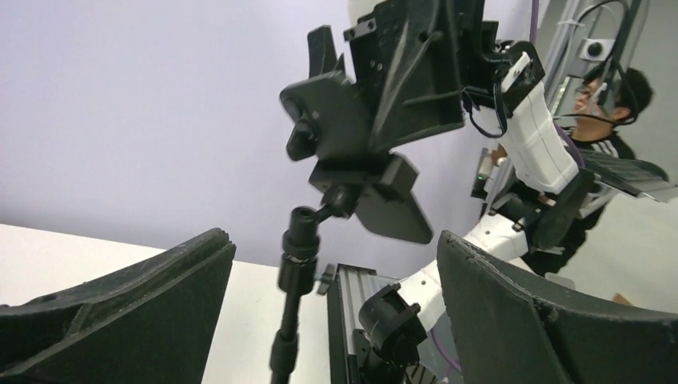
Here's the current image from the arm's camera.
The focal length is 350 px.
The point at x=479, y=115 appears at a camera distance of 40.5 cm.
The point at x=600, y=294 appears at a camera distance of 231.2 cm.
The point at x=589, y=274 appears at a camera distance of 241.5 cm.
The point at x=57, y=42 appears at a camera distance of 61.5 cm.
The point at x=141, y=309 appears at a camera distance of 8.4 cm.
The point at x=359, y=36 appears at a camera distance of 28.4 cm.
